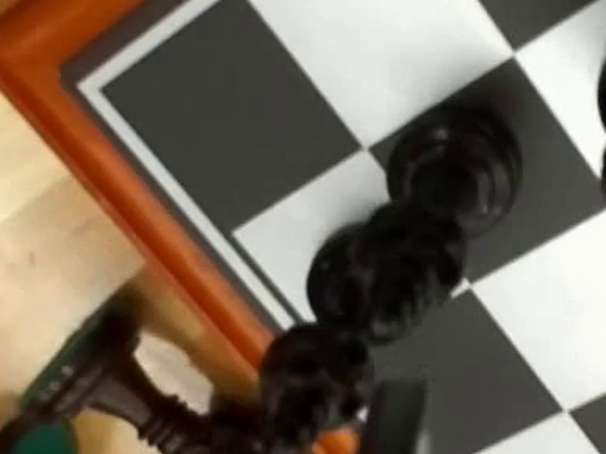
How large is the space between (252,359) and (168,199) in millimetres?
48

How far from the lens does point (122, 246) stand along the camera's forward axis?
307 mm

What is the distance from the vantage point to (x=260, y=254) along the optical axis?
0.891 feet

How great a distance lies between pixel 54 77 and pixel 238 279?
0.195ft

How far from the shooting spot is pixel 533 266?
0.824ft

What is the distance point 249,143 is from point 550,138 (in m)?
0.066

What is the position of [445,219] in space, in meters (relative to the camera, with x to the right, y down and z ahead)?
(0.026, -0.001, 0.208)

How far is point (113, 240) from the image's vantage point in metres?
0.307

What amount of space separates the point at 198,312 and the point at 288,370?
0.249 ft

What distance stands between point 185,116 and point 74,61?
2.6 centimetres

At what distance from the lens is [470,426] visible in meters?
0.274

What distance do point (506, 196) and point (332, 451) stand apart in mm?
93

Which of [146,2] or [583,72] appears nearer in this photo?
[583,72]

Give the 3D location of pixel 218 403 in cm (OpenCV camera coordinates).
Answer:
(-2.2, 4.8, 31.9)

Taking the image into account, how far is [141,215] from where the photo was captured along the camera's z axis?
0.284 metres

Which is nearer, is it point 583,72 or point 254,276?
point 583,72

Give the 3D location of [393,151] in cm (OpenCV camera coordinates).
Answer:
(2.0, -1.6, 24.7)

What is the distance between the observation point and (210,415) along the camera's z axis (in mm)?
310

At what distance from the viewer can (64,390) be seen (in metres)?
0.288

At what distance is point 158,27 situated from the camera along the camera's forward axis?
25.6 cm
